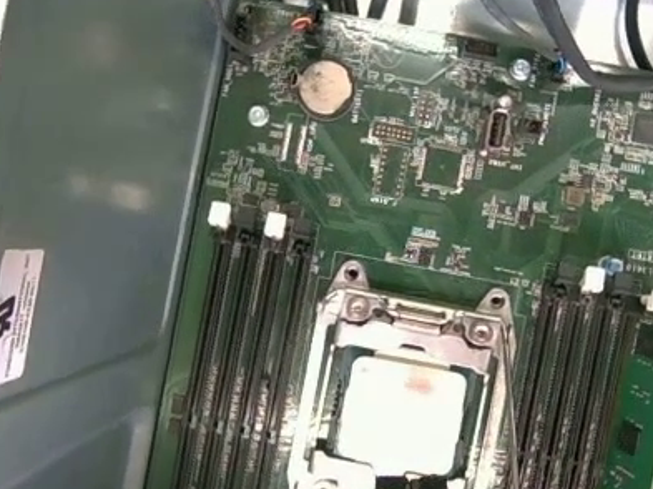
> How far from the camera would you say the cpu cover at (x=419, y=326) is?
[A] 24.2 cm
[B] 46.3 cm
[A]
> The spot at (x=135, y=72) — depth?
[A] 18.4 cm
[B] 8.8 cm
[A]
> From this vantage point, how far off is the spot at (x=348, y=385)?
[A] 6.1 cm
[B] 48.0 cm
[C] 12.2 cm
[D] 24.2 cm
[D]
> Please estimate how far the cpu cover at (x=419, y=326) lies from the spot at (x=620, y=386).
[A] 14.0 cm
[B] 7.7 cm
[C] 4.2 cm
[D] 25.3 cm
[B]
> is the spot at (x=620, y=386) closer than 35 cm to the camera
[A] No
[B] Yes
[B]
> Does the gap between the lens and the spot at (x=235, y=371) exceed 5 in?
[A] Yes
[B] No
[A]
